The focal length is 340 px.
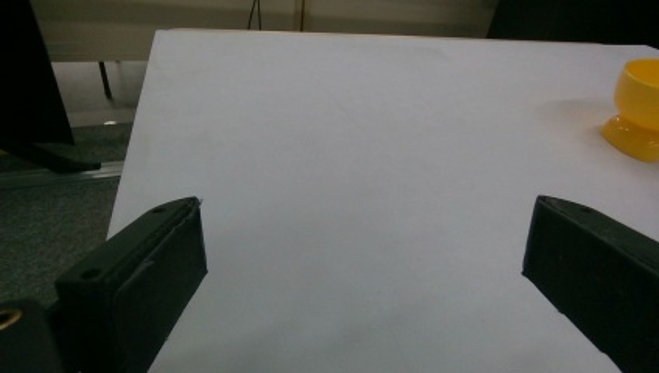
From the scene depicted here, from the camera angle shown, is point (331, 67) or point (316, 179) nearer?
point (316, 179)

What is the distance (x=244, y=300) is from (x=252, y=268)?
16mm

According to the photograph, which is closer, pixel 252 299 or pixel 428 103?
pixel 252 299

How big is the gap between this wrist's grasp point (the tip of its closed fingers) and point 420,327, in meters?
0.065

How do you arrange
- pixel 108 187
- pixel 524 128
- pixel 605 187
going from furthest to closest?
pixel 108 187
pixel 524 128
pixel 605 187

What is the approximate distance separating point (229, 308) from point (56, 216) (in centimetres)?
111.9

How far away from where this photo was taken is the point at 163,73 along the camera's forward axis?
0.282 meters

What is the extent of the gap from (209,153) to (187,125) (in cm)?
3.7

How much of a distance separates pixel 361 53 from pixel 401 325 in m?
0.319

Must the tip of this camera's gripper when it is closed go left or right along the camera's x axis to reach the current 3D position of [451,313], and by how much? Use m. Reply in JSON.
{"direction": "right", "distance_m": 0.043}

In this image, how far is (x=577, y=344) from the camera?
0.465 ft

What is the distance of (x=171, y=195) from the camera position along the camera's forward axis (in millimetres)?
179

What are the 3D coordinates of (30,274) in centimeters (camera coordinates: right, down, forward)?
(-73.5, 21.9, 82.5)

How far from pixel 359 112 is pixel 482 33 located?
1003mm

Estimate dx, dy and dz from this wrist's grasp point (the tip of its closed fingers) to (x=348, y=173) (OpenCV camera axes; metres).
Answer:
(0.002, -0.015, 0.099)

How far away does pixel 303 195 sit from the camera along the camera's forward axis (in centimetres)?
19.2

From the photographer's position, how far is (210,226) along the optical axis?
6.53 inches

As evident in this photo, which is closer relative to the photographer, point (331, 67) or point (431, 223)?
point (431, 223)

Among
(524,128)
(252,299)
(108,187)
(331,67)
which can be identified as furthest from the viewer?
(108,187)

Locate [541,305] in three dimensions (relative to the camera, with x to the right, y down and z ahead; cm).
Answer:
(9.9, 5.5, 15.4)

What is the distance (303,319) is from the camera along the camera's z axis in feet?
0.445

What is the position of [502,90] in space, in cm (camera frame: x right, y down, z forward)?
(18.2, -9.9, 34.8)

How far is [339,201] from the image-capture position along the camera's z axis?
191 millimetres

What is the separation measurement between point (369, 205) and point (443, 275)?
55 mm

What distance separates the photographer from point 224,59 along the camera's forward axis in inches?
12.60

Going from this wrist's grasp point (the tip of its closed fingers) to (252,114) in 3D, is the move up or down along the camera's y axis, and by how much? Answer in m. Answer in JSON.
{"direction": "up", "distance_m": 0.060}

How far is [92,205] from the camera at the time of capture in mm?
1014
